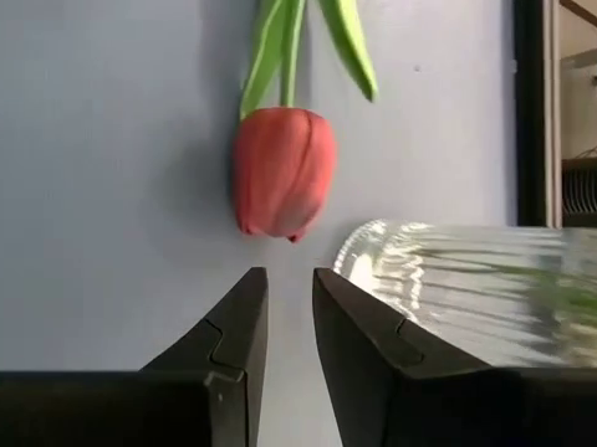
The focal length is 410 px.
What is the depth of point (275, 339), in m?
0.155
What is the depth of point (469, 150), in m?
0.232
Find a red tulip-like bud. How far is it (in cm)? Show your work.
Pixel: (285, 140)
Endpoints: (271, 235), (292, 108)
Size in the image = √((292 − 271)² + (235 − 108)²) = 129 px
True size ≈ 4.0 cm
Depth = focal length × true size / size in the image = 410 × 4.0 / 129 = 12.7 cm
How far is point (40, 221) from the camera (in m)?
0.110
